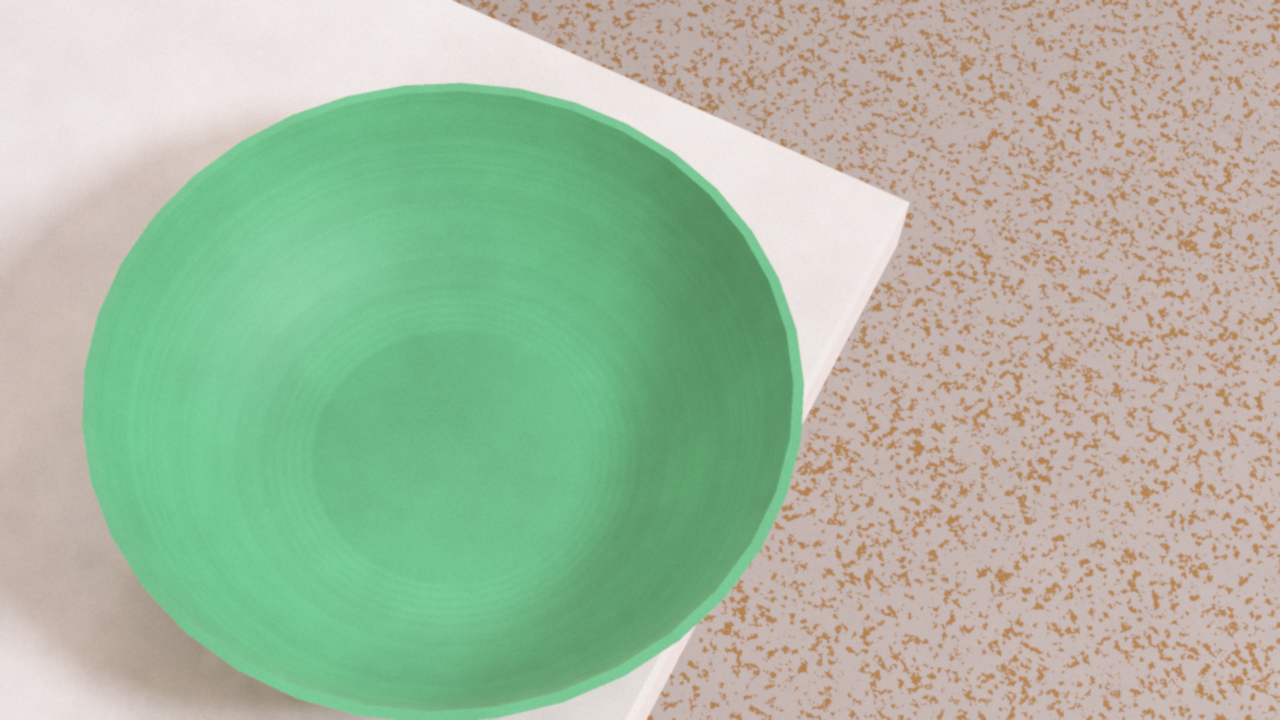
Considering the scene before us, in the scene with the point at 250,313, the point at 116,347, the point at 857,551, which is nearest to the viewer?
the point at 116,347

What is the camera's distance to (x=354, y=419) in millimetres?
609

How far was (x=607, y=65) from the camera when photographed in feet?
5.711

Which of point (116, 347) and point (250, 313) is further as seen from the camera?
point (250, 313)

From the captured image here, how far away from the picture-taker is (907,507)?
1.562 m

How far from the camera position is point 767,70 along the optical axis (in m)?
1.745

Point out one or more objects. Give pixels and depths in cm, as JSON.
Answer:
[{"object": "bowl", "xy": [443, 402], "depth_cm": 61.3}]

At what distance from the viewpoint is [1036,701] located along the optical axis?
149.4 cm

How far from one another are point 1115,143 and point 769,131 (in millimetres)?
287

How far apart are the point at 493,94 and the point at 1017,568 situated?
1015 millimetres

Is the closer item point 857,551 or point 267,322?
point 267,322

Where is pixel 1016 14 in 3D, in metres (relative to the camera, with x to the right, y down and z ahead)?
(0.322, -0.296, 1.784)

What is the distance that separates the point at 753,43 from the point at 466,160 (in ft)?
3.823

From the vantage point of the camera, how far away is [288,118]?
60.0cm

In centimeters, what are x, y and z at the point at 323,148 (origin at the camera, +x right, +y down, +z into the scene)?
(-9.2, -6.2, 60.9)

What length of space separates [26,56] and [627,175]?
20.7 cm

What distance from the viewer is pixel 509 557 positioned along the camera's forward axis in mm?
591

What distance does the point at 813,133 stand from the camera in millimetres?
1717
